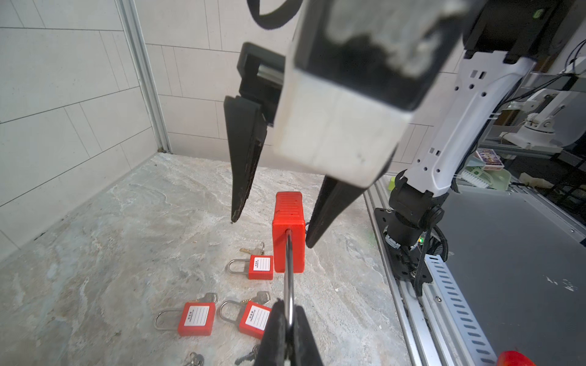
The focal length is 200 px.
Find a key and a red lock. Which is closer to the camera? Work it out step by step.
Key: at (259, 250), depth ≈ 43.5 cm
Red lock: at (287, 219), depth ≈ 12.7 cm
Compare the depths: 12.7 < 43.5
Answer: red lock
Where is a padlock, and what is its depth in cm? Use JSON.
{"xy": [261, 268], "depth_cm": 38.1}
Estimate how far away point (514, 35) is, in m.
0.243
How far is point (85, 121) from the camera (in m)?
0.513
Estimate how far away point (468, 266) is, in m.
0.437
